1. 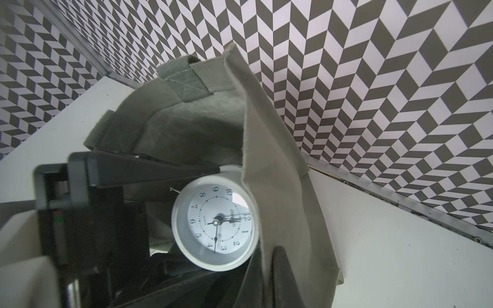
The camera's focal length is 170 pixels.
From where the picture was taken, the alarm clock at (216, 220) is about 149 millimeters away.
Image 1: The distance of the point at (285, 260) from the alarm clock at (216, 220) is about 83 millimeters.
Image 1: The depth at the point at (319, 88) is 268 millimeters.
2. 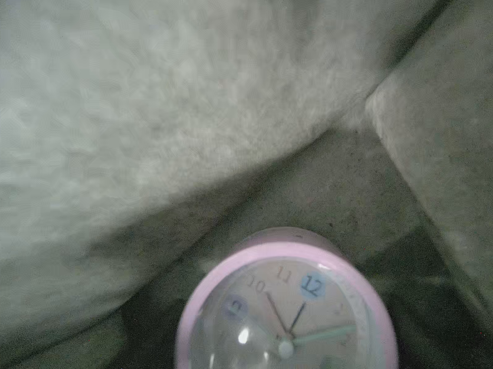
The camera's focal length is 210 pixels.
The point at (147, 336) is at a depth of 73 millimeters.
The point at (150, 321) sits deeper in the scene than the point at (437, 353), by 78 millimeters.
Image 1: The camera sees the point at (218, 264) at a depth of 138 millimeters.
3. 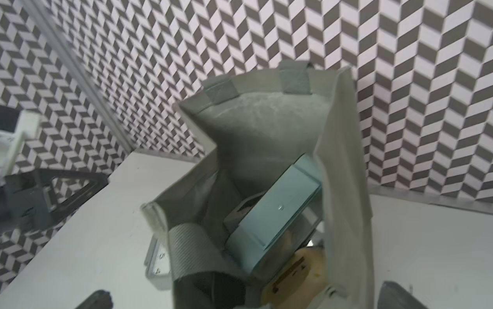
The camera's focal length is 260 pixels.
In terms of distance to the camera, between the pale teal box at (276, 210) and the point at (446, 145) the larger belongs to the point at (446, 145).
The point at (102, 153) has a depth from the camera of 832 millimeters.
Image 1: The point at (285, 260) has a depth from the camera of 81 millimeters.
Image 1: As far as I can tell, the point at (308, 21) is 207 millimeters from the camera.
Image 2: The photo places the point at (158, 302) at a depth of 137 millimeters.
